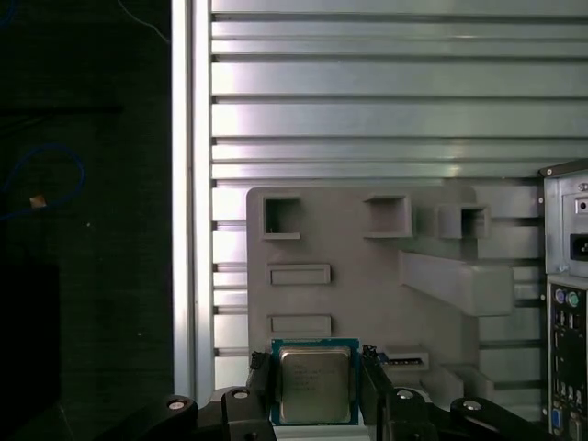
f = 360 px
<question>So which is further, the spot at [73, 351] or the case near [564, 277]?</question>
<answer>That's the spot at [73, 351].</answer>
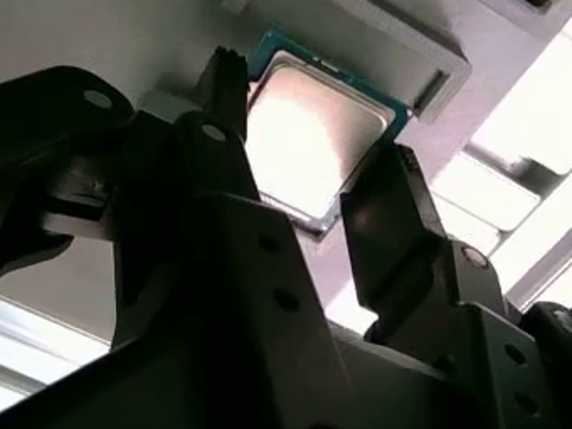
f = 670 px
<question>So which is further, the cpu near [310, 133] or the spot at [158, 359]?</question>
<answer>That's the cpu near [310, 133].</answer>
